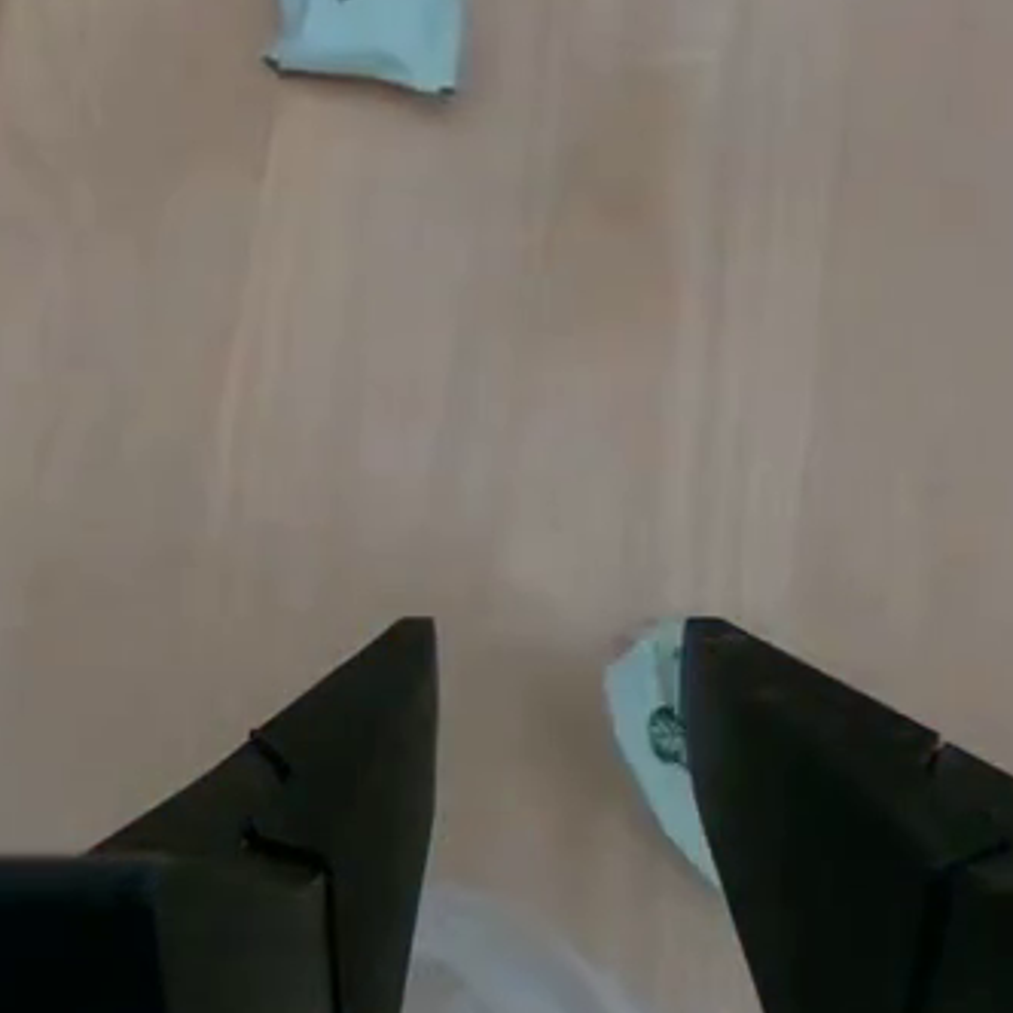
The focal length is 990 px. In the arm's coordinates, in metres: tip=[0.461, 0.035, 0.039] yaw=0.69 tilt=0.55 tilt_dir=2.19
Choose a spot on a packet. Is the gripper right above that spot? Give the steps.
Packet: pixel (654, 733)
Spot straight below the gripper: (520, 661)
Offset right in the picture ≈ 0.021 m
Offset up in the picture ≈ -0.011 m
Picture right, in the arm's axes = (cos(yaw), sin(yaw)) = (cos(0.69), sin(0.69)) = (0.771, 0.637)
Picture up, in the arm's axes = (-sin(yaw), cos(yaw)) = (-0.637, 0.771)
Move = offset right · picture right + offset up · picture up = 0.021 · (0.771, 0.637) + (-0.011) · (-0.637, 0.771) = (0.023, 0.005) m
Goal = tip + move = (0.461, 0.035) + (0.023, 0.005) = (0.484, 0.040) m
Distance to move = √(0.023² + 0.005²) = 0.024 m
Lined up (within 0.02 m)? 0.024 ≥ 0.02, so no
